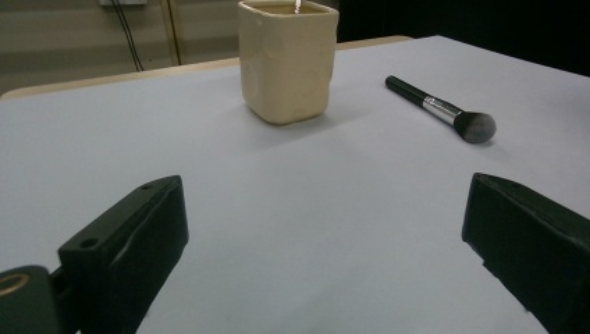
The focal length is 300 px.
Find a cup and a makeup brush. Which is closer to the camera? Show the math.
Cup: at (287, 39), depth: about 26.5 cm
Makeup brush: at (473, 124), depth: about 30.6 cm
Depths: 26.5 < 30.6
Closer: cup
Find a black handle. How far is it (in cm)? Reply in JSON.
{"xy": [395, 85], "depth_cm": 40.5}
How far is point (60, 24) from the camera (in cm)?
110.7
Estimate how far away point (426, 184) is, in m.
0.257
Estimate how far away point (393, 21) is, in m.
1.426
